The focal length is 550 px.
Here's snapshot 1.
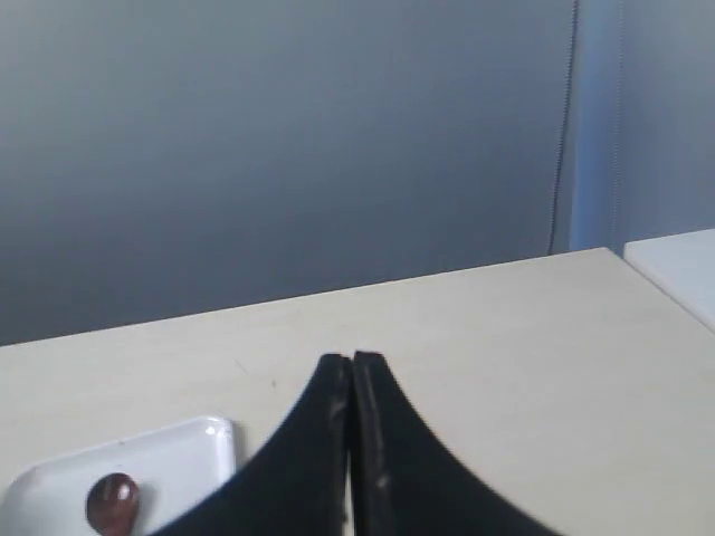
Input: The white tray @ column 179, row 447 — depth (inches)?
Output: 19.7 inches
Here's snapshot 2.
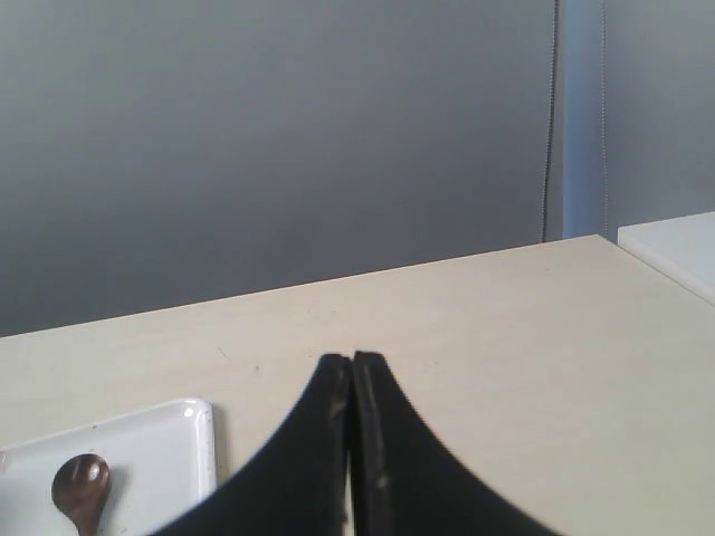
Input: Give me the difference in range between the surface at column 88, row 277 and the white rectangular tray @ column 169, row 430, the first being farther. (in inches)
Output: 19.4 inches
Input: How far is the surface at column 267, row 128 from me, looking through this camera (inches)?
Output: 36.1 inches
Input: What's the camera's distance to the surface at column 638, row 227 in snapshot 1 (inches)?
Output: 40.1 inches
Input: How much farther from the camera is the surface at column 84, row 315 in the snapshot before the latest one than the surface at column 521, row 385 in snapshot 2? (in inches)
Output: 21.7 inches
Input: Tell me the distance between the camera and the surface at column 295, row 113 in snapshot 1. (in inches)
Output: 36.1 inches
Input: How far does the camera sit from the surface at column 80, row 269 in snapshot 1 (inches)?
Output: 38.4 inches
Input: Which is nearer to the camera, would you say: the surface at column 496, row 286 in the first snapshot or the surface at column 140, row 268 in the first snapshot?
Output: the surface at column 496, row 286 in the first snapshot
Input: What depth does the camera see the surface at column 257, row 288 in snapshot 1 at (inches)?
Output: 41.3 inches
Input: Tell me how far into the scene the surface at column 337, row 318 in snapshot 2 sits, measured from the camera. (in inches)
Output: 24.2 inches
